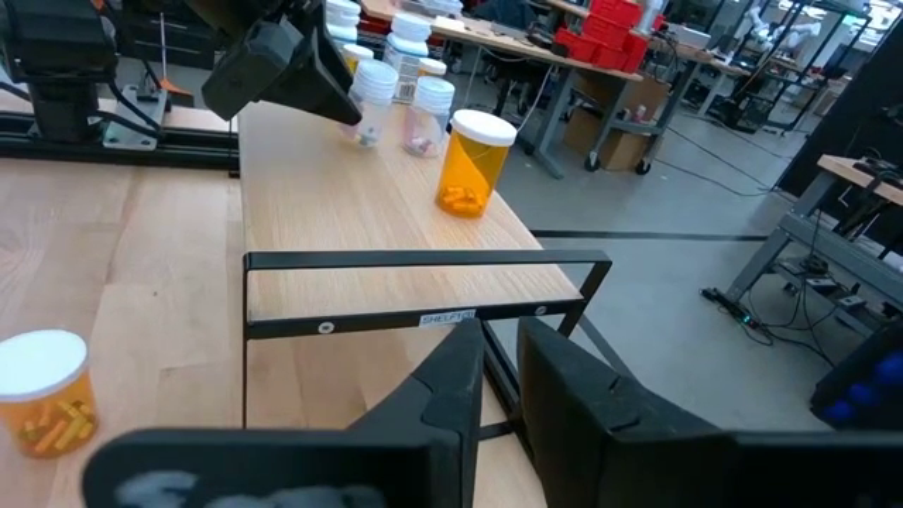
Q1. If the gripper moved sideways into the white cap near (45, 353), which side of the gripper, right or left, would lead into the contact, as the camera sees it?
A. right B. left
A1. B.

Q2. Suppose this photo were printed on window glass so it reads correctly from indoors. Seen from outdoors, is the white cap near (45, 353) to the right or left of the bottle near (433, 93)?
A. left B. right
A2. B.

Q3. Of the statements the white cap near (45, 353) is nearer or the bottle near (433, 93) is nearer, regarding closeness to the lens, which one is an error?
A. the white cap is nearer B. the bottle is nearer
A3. B.

